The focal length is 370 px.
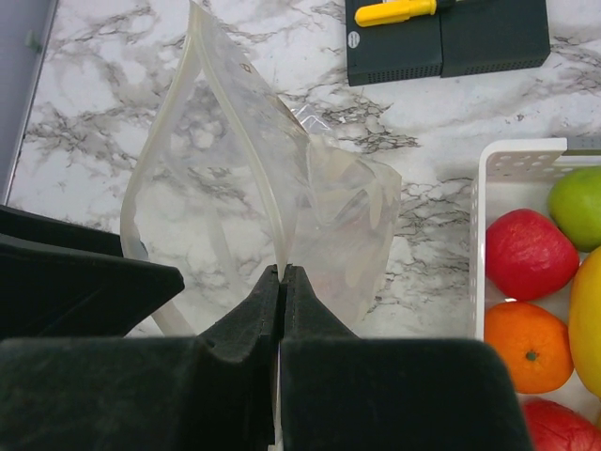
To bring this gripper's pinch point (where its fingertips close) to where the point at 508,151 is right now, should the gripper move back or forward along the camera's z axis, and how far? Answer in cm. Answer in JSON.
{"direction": "forward", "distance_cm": 14.8}

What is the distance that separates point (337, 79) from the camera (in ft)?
1.409

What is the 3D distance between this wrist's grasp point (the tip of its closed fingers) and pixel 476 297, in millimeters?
209

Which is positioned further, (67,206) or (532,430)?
(67,206)

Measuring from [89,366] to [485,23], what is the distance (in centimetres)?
45.6

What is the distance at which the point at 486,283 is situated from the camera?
35.3cm

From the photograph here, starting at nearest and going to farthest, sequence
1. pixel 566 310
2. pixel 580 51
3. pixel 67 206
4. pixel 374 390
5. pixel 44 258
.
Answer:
pixel 374 390
pixel 44 258
pixel 566 310
pixel 580 51
pixel 67 206

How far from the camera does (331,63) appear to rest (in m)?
0.434

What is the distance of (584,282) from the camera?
0.915ft

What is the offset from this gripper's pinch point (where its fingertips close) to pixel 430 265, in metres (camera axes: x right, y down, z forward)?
(0.137, 0.019, 0.230)

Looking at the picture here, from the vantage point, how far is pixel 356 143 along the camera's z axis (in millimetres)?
414

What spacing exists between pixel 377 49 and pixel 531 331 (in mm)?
313

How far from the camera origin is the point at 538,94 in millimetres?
376

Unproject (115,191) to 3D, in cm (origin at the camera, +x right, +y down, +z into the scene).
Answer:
(-24.8, -4.9, 48.2)

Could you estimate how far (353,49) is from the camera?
40.4cm

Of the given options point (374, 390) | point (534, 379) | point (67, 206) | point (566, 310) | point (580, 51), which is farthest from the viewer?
point (67, 206)

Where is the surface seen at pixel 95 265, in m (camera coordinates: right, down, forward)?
(-0.082, 0.015, 0.144)

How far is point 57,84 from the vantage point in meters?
0.530

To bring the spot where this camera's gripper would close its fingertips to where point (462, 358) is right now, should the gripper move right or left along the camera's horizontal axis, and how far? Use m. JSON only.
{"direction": "right", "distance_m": 0.020}

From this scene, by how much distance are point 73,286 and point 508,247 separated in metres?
0.304

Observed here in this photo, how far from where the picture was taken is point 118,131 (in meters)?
0.493

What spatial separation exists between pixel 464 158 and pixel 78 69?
1.757ft

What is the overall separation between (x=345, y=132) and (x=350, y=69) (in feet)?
0.218

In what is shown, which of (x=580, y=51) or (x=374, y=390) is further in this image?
(x=580, y=51)

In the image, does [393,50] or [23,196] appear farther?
[23,196]

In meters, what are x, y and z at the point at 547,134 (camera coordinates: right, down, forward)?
(0.247, -0.095, 0.369)
